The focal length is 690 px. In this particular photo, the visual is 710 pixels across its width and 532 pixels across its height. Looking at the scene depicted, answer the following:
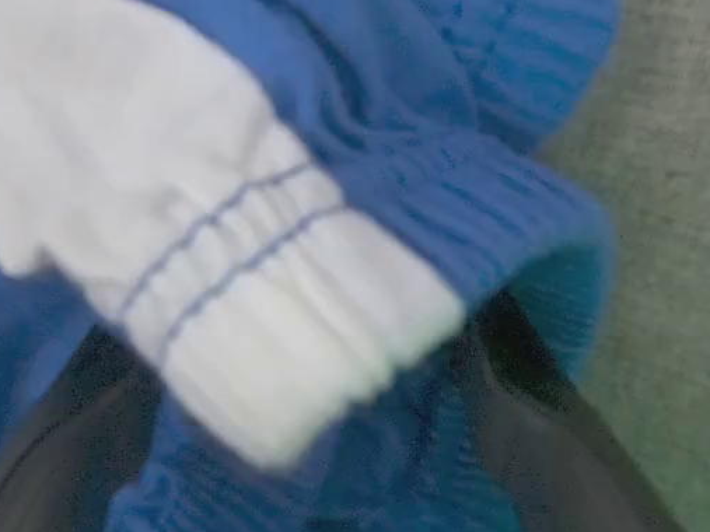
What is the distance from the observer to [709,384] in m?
0.090

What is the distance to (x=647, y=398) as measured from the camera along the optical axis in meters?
0.094

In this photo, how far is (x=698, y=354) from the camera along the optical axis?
0.089m

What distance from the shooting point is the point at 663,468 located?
0.312 feet

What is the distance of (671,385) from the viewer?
0.092 meters

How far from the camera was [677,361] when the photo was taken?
9.1 centimetres

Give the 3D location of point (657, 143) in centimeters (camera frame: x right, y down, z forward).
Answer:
(3.6, -1.5, 8.2)

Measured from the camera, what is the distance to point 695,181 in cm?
8.2

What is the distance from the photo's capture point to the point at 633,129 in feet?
0.272

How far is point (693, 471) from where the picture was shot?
0.094 m
